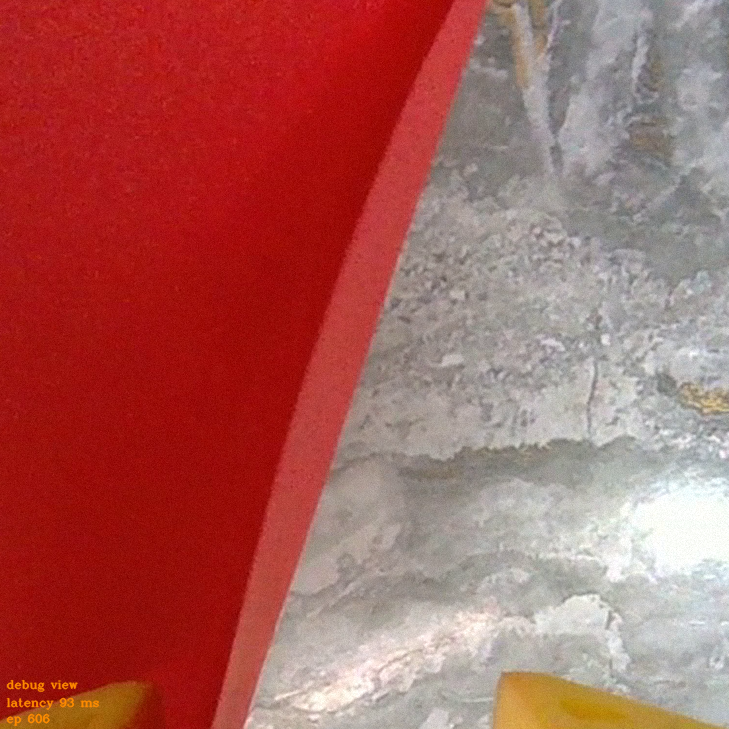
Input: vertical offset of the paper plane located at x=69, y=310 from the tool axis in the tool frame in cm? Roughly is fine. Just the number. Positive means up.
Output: 4
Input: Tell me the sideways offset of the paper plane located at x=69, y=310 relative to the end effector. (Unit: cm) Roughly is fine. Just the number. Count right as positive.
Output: -3
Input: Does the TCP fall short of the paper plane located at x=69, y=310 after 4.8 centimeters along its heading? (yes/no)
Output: no
